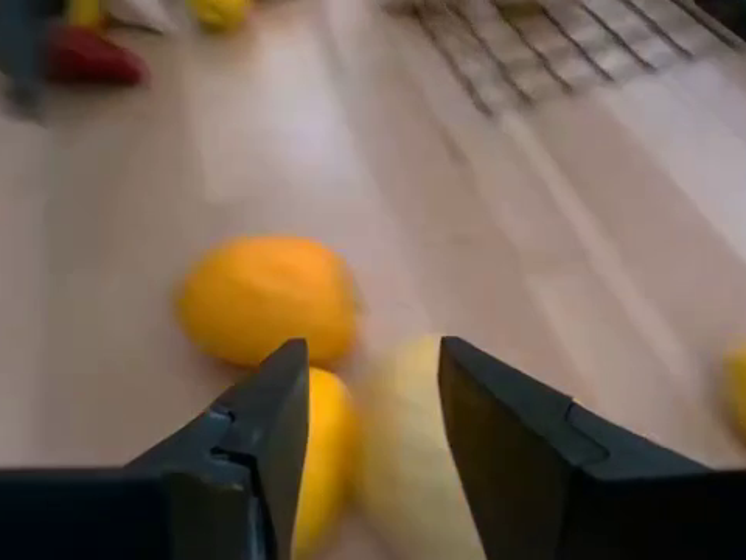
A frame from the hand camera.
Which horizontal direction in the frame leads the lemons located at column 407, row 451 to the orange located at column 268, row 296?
left
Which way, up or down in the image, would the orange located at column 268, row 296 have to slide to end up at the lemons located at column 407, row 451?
down
